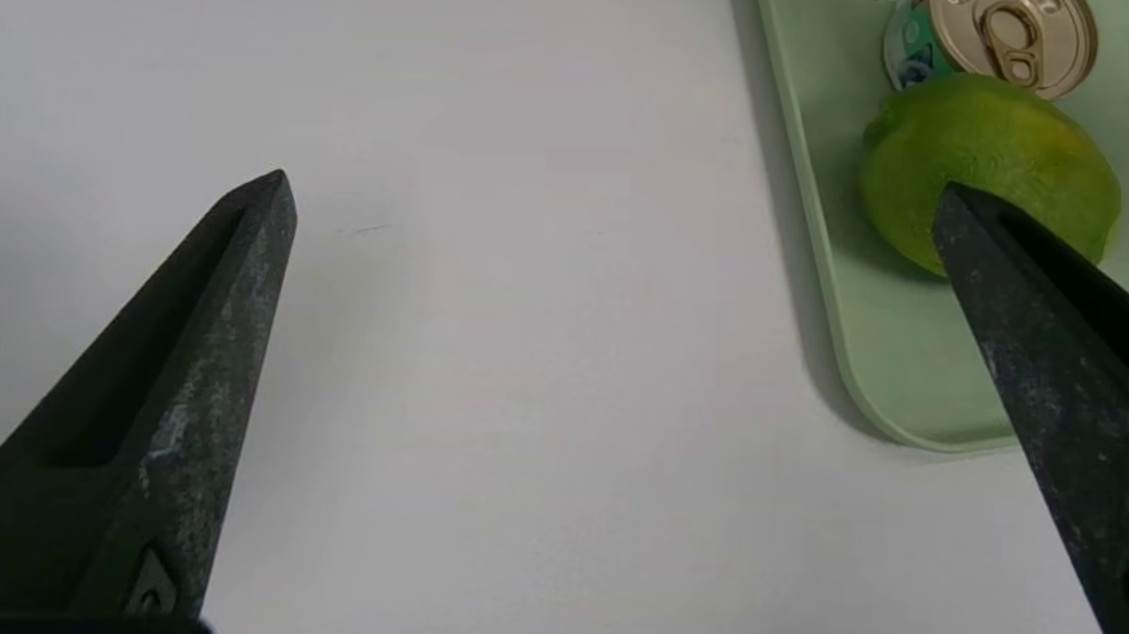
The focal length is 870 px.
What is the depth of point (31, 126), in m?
0.267
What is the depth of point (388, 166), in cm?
28.3
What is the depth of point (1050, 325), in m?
0.095
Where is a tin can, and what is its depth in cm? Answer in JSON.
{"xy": [993, 20], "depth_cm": 30.1}
